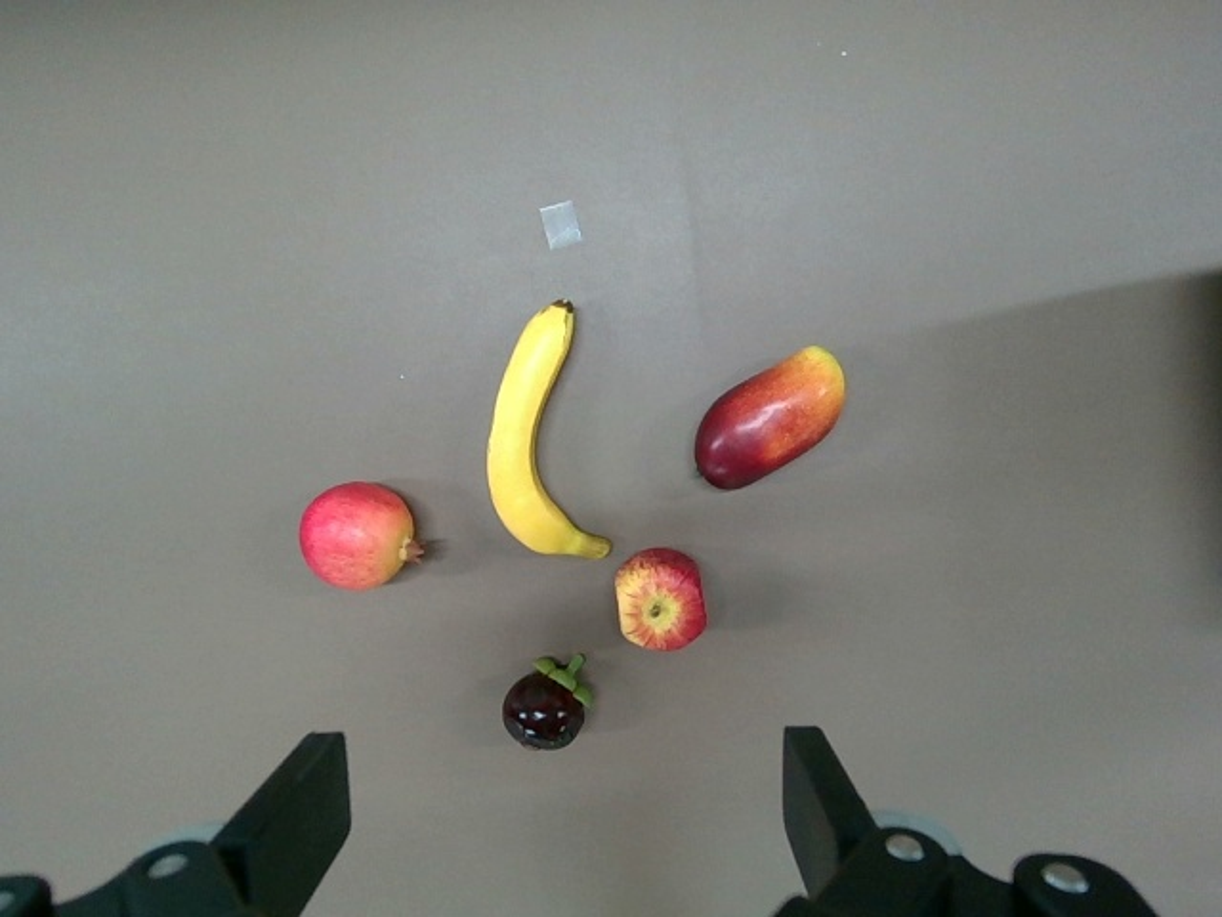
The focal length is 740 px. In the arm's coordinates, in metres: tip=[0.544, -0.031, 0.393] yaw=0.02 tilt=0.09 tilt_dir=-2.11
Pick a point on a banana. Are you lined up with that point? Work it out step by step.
Banana: pixel (520, 461)
Where the gripper would land: (627, 463)
Offset right in the picture ≈ -0.075 m
Offset up in the picture ≈ 0.008 m
Picture right, in the arm's axes = (cos(yaw), sin(yaw)) = (cos(0.02), sin(0.02)) = (1.000, 0.020)
Picture up, in the arm's axes = (-sin(yaw), cos(yaw)) = (-0.020, 1.000)
Move = offset right × picture right + offset up × picture up = -0.075 × (1.000, 0.020) + 0.008 × (-0.020, 1.000) = (-0.075, 0.007) m
Target = tip + move = (0.544, -0.031) + (-0.075, 0.007) = (0.469, -0.024) m
Distance to move = √((-0.075)² + 0.007²) = 0.075 m
Lined up (within 0.02 m)? 0.075 ≥ 0.02, so no
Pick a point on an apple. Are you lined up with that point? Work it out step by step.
Apple: pixel (661, 598)
Where the gripper would land: (627, 463)
Offset right in the picture ≈ 0.023 m
Offset up in the picture ≈ -0.083 m
Picture right, in the arm's axes = (cos(yaw), sin(yaw)) = (cos(0.02), sin(0.02)) = (1.000, 0.020)
Picture up, in the arm's axes = (-sin(yaw), cos(yaw)) = (-0.020, 1.000)
Move = offset right × picture right + offset up × picture up = 0.023 × (1.000, 0.020) + (-0.083) × (-0.020, 1.000) = (0.025, -0.083) m
Target = tip + move = (0.544, -0.031) + (0.025, -0.083) = (0.569, -0.114) m
Distance to move = √(0.025² + (-0.083)²) = 0.087 m
Lined up (within 0.02 m)? 0.087 ≥ 0.02, so no
